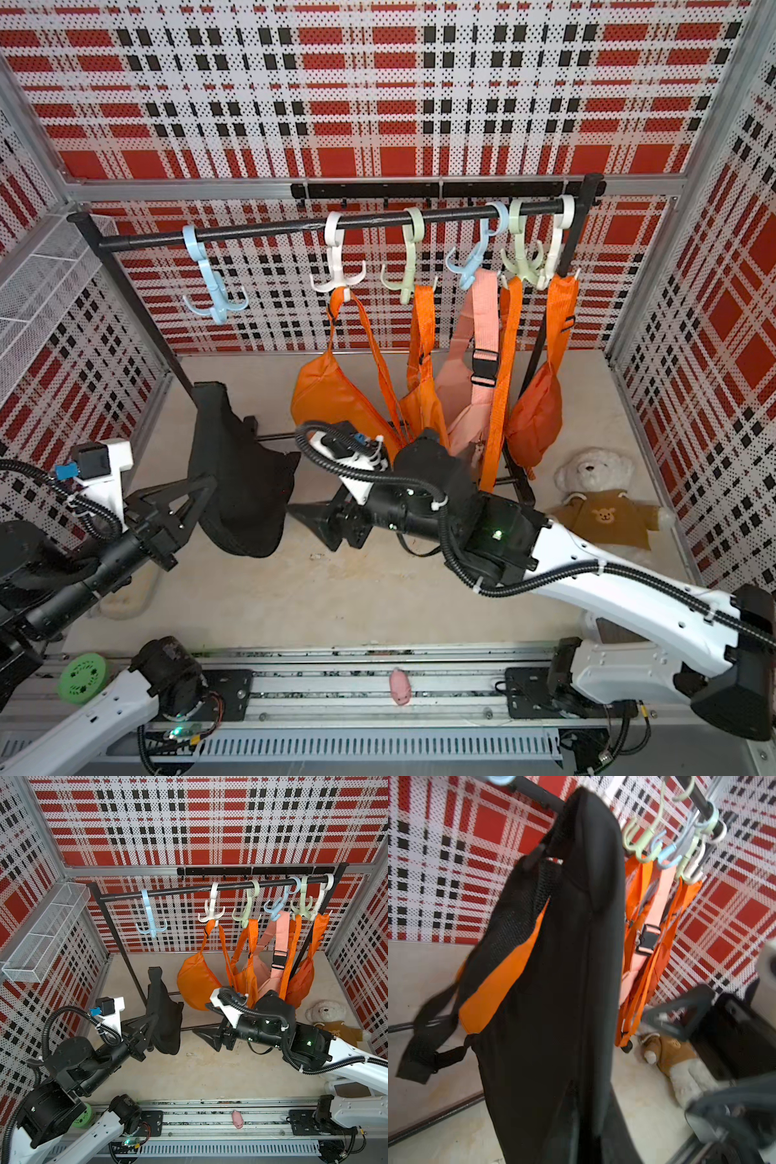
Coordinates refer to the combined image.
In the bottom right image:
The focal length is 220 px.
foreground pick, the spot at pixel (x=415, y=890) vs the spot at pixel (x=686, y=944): the spot at pixel (x=415, y=890)
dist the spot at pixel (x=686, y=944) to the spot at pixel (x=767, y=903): 271mm
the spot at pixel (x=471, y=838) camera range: 550mm
